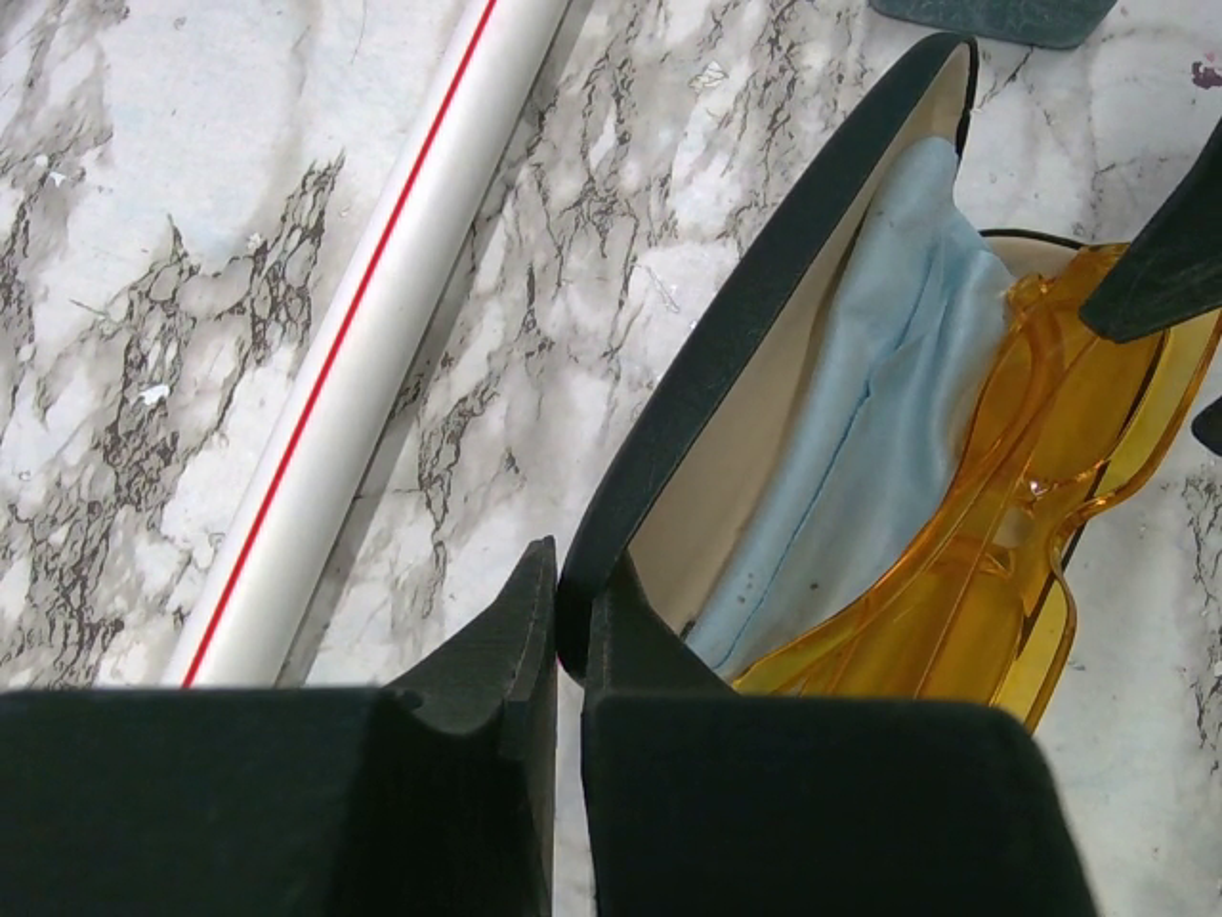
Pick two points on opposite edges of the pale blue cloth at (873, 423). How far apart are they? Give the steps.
Physical span ≈ 3.9 cm
Edges: (807, 396), (958, 460)
Apparent span = √((958 − 807)² + (460 − 396)²) = 164 px
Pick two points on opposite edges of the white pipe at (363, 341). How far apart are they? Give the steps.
Physical span ≈ 2.4 cm
Edges: (322, 323), (409, 361)
Apparent span = √((409 − 322)² + (361 − 323)²) = 95 px
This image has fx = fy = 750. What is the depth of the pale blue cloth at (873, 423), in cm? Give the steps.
Distance = focal length × physical span ÷ apparent span = 750 × 3.9 ÷ 164 = 17.8 cm
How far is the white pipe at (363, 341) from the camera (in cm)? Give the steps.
Distance = focal length × physical span ÷ apparent span = 750 × 2.4 ÷ 95 = 18.9 cm
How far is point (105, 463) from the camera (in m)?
0.22
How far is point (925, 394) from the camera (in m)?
0.18
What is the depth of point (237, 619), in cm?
18.0
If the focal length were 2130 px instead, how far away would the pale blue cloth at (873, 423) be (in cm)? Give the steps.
Distance = focal length × physical span ÷ apparent span = 2130 × 3.9 ÷ 164 = 50.7 cm
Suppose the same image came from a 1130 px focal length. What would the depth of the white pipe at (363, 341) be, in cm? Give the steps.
Distance = focal length × physical span ÷ apparent span = 1130 × 2.4 ÷ 95 = 28.5 cm
